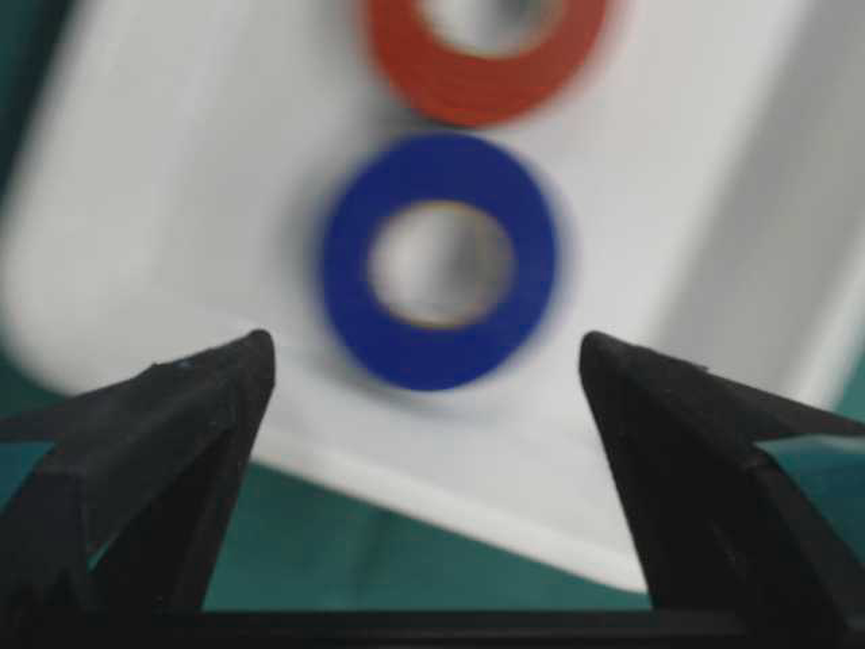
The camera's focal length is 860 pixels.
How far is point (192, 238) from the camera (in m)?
0.268
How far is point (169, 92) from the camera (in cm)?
25.7
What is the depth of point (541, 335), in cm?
26.6
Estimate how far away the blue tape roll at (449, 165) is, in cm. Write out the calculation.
Physical span ~ 7.1 cm
Edges: (349, 349), (526, 172)
Span in the image = sqrt((526 - 349)**2 + (349 - 172)**2) = 250 px
Depth = focal length * physical span / span in the image = 860 * 7.1 / 250 = 24.4 cm
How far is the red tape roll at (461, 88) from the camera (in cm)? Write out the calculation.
Physical span ~ 5.7 cm
Edges: (377, 63), (583, 63)
Span in the image = 583 - 377 = 206 px
Depth = focal length * physical span / span in the image = 860 * 5.7 / 206 = 23.8 cm
